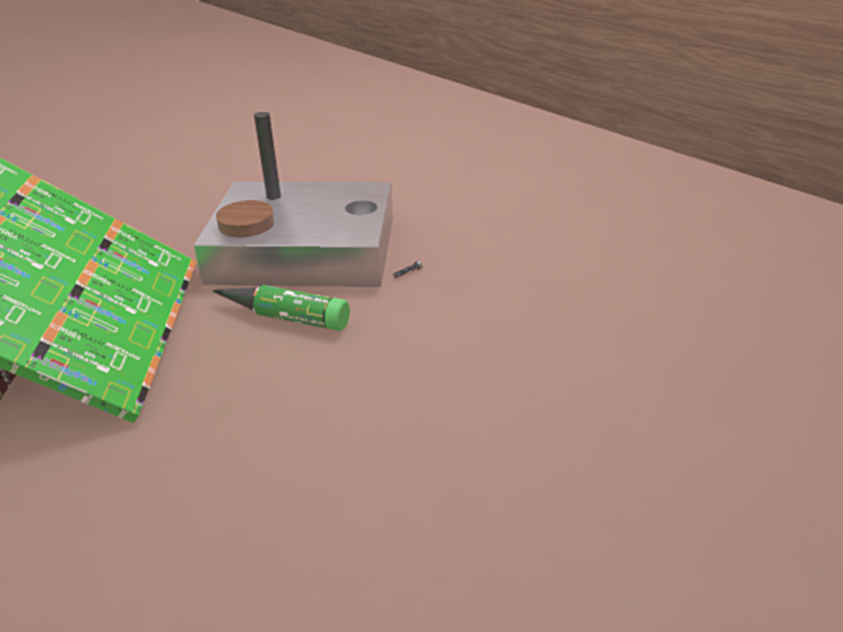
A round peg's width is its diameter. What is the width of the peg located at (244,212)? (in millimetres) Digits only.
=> 37
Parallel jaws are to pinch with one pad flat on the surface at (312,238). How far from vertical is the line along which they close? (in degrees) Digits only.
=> 1
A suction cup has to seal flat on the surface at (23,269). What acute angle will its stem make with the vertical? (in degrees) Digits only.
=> 37
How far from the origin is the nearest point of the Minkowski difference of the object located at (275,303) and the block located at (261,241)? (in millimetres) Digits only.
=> 21
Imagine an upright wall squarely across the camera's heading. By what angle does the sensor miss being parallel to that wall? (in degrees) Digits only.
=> 35
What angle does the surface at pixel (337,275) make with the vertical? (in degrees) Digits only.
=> 0
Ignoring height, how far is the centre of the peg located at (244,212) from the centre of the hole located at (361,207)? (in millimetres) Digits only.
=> 79
